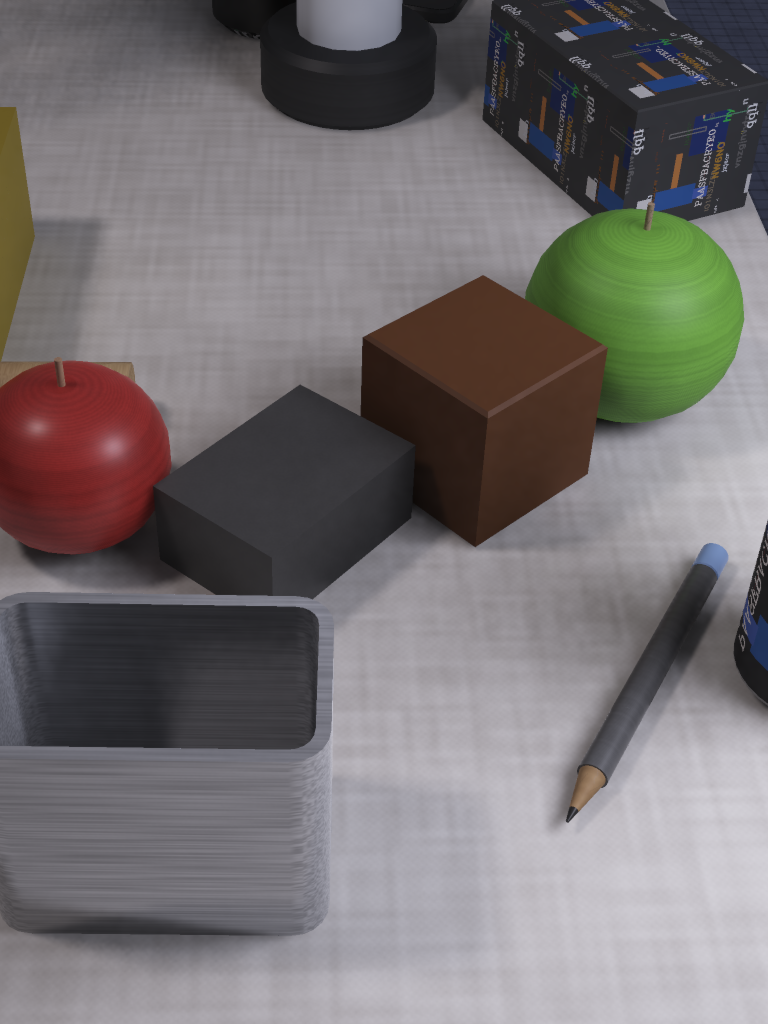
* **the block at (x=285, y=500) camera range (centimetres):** 48
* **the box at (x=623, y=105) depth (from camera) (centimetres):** 64
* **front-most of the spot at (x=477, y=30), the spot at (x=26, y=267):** spot at (x=26, y=267)
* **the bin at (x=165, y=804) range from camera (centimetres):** 36
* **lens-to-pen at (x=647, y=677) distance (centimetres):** 46
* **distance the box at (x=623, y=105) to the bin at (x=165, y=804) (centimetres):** 40
